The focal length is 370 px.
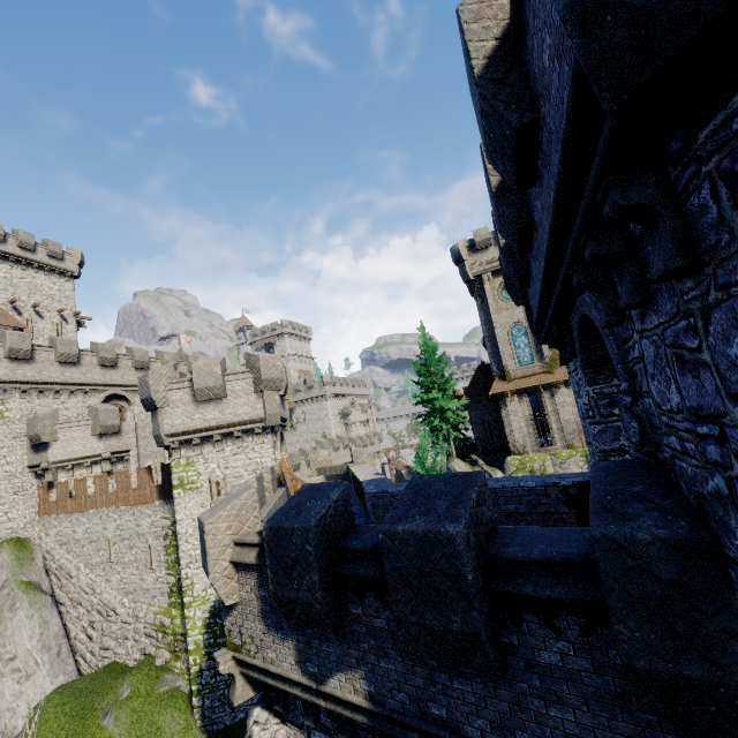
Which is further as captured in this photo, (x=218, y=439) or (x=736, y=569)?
(x=218, y=439)

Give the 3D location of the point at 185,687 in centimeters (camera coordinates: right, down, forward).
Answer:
(-912, 1581, 1830)

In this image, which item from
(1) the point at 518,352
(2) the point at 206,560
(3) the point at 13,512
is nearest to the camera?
(2) the point at 206,560

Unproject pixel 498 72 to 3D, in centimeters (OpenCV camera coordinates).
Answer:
(142, -326, 405)

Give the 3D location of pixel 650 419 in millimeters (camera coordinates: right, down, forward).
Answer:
(3289, 585, 4305)

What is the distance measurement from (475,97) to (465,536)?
5.47 m

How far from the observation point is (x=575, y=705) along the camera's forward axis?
436 cm

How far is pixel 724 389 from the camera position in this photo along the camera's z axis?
259 cm

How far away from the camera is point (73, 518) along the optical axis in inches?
940

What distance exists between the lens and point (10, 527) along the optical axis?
942 inches

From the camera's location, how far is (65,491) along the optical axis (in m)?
24.4

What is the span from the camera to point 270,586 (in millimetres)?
6996

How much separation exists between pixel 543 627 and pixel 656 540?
198 centimetres

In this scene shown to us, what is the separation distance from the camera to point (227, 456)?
1848 cm

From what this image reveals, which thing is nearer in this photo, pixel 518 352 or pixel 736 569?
pixel 736 569

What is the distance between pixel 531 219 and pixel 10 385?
1322 inches

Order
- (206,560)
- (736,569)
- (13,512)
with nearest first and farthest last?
(736,569)
(206,560)
(13,512)

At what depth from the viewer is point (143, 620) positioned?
20469 mm

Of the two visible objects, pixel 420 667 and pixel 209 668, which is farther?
pixel 209 668

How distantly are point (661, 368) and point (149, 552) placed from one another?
2539 cm

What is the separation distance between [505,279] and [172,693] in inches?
919

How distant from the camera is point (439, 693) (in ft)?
17.7

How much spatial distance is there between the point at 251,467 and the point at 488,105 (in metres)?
17.9
